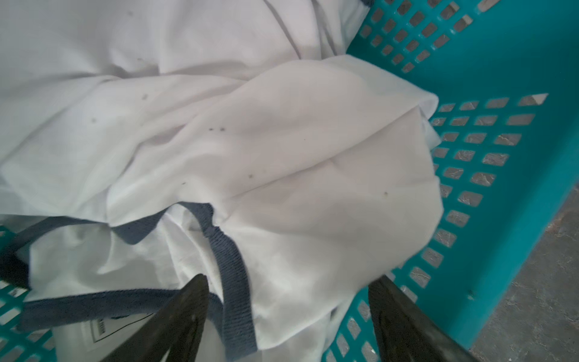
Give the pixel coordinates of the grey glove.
I can't see the grey glove here.
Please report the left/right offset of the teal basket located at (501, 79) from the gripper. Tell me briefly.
About 11.1 cm right, I think.
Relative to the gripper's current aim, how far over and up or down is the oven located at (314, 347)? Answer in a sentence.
I don't see any oven in this image.
